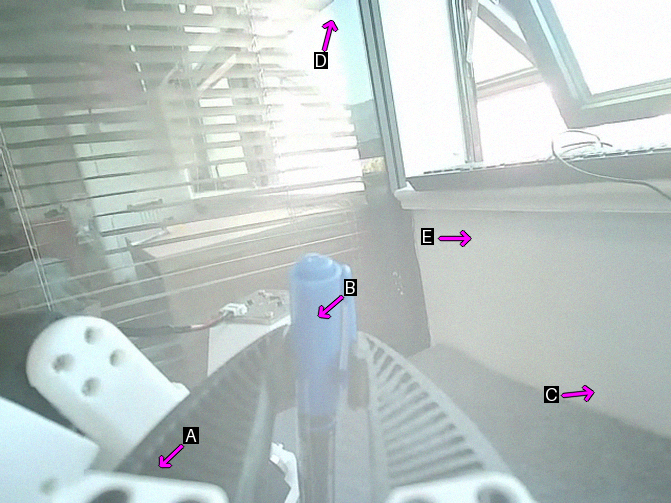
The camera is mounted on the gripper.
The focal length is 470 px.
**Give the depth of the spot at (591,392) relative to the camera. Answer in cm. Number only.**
56.1

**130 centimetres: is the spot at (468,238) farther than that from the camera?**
no

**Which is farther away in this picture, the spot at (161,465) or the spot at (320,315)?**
spot at (320,315)

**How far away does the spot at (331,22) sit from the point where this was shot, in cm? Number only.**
71.0

